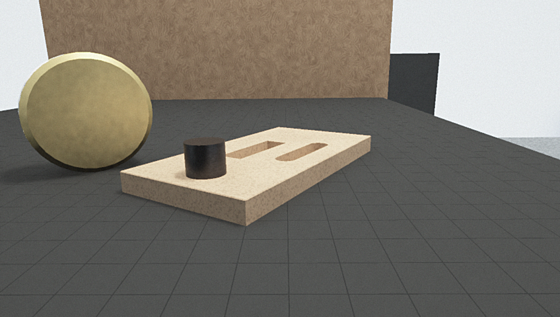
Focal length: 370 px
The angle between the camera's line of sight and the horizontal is 15 deg.
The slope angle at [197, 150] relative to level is 90 deg.
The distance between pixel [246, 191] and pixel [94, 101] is 0.145 m.
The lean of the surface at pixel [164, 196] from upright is 0 deg.
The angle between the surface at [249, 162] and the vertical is 90 deg.
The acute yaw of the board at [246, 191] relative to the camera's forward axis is 32 deg.
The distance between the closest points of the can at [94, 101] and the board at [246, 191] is 0.039 m.
